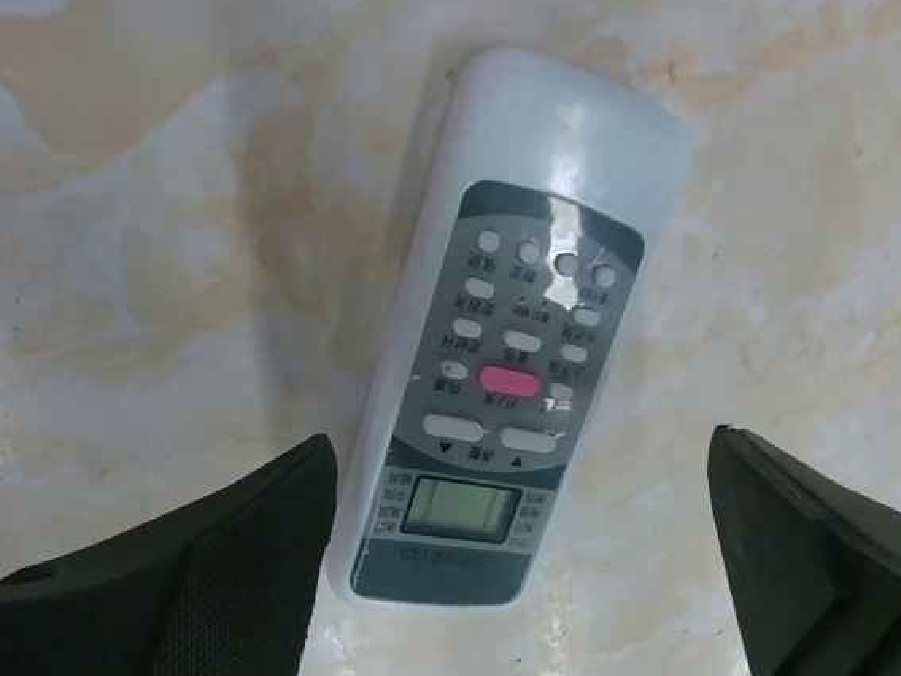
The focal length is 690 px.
How far away from the fingertips is the white remote control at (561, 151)?
Answer: Around 6.3 centimetres.
